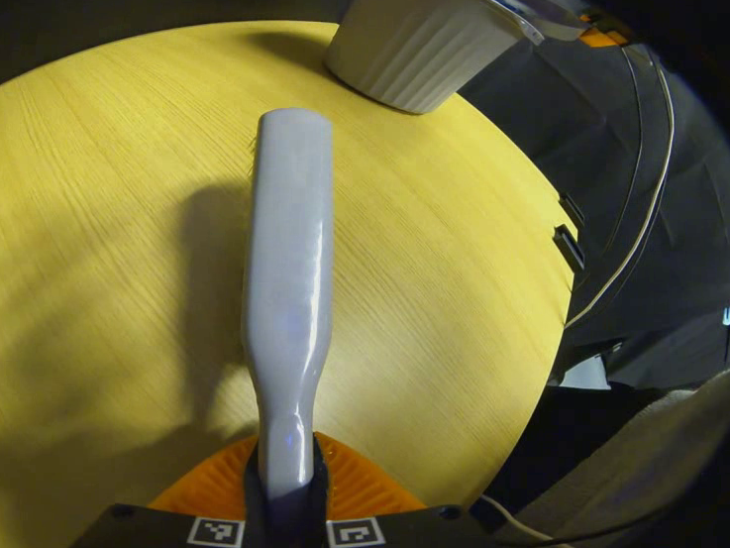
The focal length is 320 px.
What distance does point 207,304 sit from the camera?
5.64 inches

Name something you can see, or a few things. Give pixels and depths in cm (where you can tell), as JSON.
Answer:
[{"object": "thin cable", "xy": [639, 240]}, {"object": "white ribbed garbage bin", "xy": [418, 38]}, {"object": "yellow wooden table", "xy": [52, 261], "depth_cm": 10.8}, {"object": "small broom", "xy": [289, 271], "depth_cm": 9.8}]

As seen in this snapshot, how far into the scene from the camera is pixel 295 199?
0.107 meters

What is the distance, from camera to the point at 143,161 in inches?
5.93

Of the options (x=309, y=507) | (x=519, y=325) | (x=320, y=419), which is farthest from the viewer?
(x=519, y=325)

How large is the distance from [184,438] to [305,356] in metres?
0.094

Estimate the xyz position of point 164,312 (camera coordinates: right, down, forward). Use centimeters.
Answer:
(-9.7, 2.1, 13.2)

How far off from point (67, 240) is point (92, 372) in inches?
3.38

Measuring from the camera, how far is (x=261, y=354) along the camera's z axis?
90mm

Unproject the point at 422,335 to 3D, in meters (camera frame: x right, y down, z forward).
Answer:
(0.039, 0.045, 0.205)

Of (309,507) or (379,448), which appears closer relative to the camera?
(309,507)

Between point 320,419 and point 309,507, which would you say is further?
point 320,419

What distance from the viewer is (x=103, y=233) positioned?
12.8 cm

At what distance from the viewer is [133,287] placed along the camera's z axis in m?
0.128

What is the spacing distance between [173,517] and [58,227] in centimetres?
17.8

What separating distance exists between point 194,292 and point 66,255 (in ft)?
0.268

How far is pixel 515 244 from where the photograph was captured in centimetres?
29.7

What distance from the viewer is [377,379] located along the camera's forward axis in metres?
0.178
